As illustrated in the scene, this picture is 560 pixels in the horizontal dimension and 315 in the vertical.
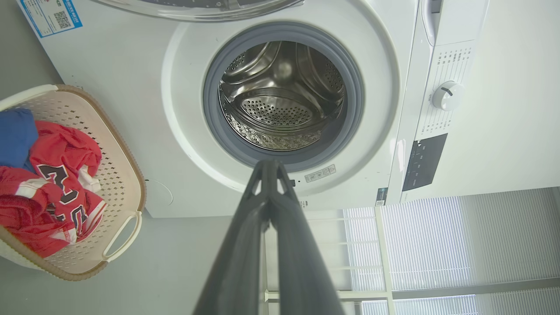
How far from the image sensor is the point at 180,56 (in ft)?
1.362

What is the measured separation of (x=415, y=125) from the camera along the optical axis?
45.9cm

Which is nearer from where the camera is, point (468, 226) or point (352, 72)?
point (352, 72)

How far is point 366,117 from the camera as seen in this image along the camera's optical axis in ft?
1.513

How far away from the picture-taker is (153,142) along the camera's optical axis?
0.509 m

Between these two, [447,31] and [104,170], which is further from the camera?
[104,170]

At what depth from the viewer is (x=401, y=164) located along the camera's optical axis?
0.512m

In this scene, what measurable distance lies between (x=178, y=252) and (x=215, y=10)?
845mm

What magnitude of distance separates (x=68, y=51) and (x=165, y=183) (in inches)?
13.96

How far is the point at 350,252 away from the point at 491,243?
1044mm

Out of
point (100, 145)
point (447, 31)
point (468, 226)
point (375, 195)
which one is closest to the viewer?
point (447, 31)

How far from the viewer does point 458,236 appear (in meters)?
1.642

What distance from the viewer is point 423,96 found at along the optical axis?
424 millimetres

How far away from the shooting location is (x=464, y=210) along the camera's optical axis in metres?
1.610

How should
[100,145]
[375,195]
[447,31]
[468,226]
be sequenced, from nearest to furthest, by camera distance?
[447,31]
[100,145]
[375,195]
[468,226]

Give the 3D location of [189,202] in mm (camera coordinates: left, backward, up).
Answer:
(255, -620, -149)

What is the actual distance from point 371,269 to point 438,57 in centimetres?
182.7

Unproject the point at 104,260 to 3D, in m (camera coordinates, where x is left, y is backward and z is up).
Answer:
(0.312, -0.374, -0.198)

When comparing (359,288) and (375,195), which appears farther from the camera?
(359,288)

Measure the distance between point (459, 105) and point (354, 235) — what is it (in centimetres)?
165.2

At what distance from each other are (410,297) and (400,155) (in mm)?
1773

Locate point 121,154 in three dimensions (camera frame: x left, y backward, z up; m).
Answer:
(0.338, -0.458, -0.006)

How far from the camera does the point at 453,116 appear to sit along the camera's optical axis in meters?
0.456
